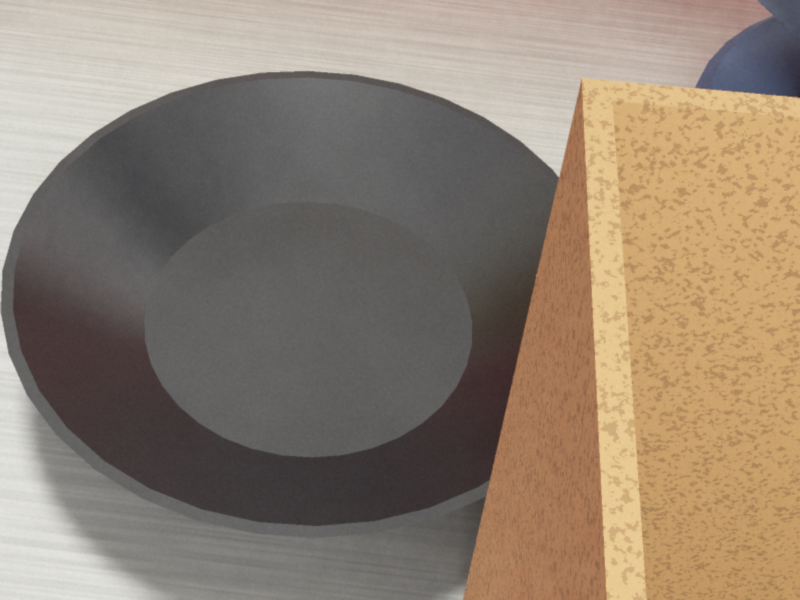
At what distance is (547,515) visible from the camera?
0.629 ft

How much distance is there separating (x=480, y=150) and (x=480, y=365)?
0.07m

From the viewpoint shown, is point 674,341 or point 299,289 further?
point 299,289

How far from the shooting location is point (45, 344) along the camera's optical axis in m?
0.35

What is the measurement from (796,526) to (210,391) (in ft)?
0.50

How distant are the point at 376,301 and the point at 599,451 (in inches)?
9.05

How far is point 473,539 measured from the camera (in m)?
0.34

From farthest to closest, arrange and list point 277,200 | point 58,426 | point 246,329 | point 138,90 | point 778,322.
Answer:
point 138,90
point 277,200
point 246,329
point 58,426
point 778,322

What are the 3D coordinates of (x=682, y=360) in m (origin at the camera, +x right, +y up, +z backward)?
(0.047, -0.010, -0.236)

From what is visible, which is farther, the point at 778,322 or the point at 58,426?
the point at 58,426

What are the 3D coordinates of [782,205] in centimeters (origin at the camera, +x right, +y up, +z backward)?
(5.6, 1.4, -20.7)

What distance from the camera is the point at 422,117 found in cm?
40.7

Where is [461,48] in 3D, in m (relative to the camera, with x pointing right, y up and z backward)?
(0.020, 0.081, -0.460)

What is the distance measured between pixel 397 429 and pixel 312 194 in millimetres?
83

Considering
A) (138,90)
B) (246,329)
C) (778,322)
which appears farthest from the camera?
(138,90)

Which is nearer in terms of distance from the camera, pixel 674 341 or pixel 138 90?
pixel 674 341

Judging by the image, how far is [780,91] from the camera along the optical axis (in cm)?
40.4

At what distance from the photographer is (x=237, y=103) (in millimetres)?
406

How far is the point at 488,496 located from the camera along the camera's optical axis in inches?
10.78

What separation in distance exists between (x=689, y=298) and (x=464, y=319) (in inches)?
6.33

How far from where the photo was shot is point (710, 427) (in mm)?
250

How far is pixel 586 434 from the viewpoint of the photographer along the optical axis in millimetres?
165

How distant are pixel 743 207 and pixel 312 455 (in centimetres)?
16.8
